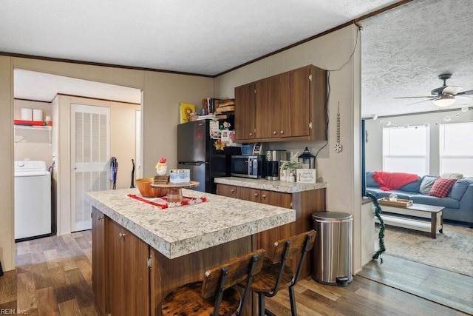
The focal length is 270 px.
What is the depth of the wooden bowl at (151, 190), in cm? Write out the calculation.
Endpoints: (138, 191), (167, 189)
Physical span ≈ 21.3 cm
Span in pixels = √((167 − 138)² + (191 − 189)²) = 29 px
Distance from the camera = focal length × physical span ÷ span in pixels = 270 × 21.3 ÷ 29 = 198.3 cm
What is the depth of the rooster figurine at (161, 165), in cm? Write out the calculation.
Endpoints: (161, 157), (163, 175)
Physical span ≈ 13.0 cm
Span in pixels = √((163 − 161)² + (175 − 157)²) = 18 px
Distance from the camera = focal length × physical span ÷ span in pixels = 270 × 13.0 ÷ 18 = 195.0 cm
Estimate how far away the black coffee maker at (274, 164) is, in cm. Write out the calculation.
Endpoints: (273, 150), (273, 179)
Physical span ≈ 35.6 cm
Span in pixels = 179 − 150 = 29 px
Distance from the camera = focal length × physical span ÷ span in pixels = 270 × 35.6 ÷ 29 = 331.4 cm
